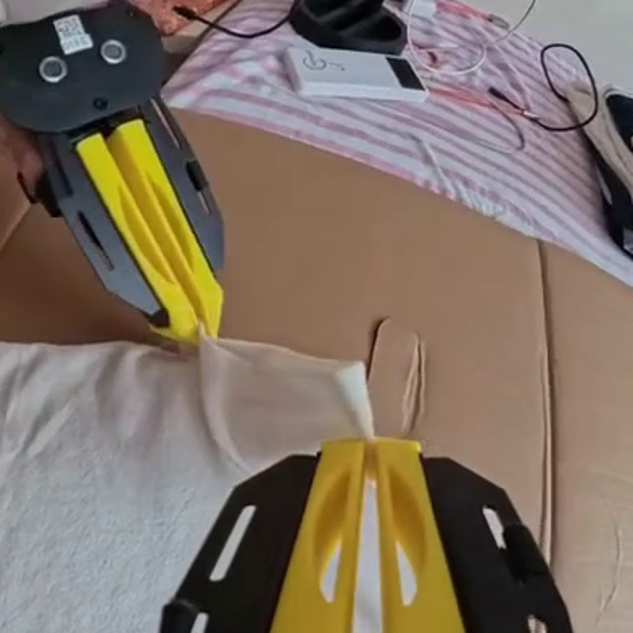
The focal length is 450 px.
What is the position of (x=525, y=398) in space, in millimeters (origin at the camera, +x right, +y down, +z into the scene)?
(227, 80, 454)

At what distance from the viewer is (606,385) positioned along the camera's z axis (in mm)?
498

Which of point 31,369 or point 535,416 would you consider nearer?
point 31,369

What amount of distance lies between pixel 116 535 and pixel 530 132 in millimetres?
881

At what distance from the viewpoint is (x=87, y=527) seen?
28.4 cm

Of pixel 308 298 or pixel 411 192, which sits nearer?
pixel 308 298

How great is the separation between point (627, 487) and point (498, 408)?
0.198 metres

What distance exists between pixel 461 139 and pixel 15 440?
707mm

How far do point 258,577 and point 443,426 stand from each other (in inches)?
14.52

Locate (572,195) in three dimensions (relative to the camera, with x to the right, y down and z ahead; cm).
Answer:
(43.0, -23.2, 72.0)

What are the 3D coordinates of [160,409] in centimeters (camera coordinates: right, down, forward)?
(-12.2, 6.7, 34.0)

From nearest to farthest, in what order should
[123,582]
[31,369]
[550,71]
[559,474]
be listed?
[123,582] < [31,369] < [559,474] < [550,71]

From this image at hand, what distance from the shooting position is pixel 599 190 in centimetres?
76.4

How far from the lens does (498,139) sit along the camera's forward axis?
73.1 cm

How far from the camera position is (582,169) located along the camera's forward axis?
77.7 cm

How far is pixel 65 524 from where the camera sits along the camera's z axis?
28.2cm

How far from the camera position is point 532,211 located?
0.650m

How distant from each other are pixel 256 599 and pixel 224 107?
24.61 inches

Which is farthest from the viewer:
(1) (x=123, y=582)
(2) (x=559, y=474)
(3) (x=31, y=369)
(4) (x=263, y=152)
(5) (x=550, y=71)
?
(5) (x=550, y=71)

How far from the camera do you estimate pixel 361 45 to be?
28.74 inches

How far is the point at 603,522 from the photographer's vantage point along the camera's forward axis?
39.3 centimetres

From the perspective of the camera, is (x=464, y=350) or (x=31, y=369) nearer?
(x=31, y=369)

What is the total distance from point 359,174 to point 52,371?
41.1 centimetres
